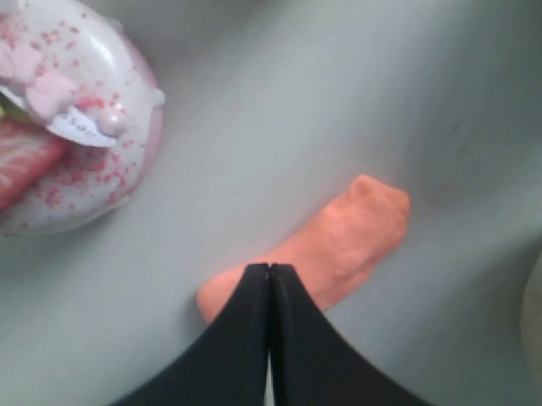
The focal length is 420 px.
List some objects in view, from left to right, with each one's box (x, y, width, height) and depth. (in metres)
- orange clay piece: [197, 175, 213, 147], 0.146 m
- beige round object: [521, 256, 21, 131], 0.143 m

